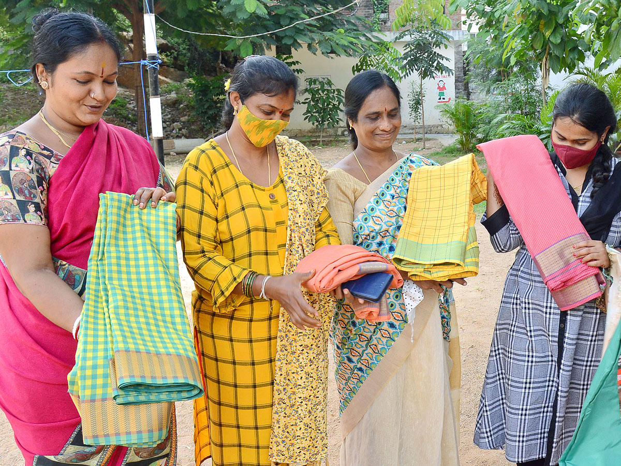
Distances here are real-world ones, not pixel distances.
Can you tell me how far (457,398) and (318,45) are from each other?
547 inches

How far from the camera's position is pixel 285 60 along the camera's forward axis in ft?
54.9

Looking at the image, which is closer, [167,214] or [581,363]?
[167,214]

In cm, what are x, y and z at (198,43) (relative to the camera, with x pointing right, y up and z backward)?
(-334, 565, -1675)

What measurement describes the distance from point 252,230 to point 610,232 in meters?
1.58

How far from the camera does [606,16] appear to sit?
11.5ft

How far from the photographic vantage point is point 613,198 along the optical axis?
8.04ft

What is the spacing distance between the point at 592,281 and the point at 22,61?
14.1 m

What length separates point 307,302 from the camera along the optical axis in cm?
212

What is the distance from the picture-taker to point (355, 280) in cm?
219

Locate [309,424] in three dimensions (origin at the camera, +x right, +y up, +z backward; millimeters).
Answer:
(-3, -802, -2352)

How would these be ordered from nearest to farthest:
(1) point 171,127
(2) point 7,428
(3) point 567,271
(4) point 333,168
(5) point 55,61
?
(5) point 55,61, (3) point 567,271, (4) point 333,168, (2) point 7,428, (1) point 171,127

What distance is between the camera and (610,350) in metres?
2.24

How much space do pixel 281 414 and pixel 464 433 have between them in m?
1.93

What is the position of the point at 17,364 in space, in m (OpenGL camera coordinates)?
(-1.02, -0.46, -1.96)

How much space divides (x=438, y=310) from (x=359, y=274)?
0.69 m

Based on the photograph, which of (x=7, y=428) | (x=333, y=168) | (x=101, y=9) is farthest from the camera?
(x=101, y=9)

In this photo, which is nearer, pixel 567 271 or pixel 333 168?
pixel 567 271

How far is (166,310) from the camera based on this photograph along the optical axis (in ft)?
6.12

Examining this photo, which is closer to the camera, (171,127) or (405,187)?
(405,187)

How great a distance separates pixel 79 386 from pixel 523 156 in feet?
6.64

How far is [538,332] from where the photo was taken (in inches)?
101

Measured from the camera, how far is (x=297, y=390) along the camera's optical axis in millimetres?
2322
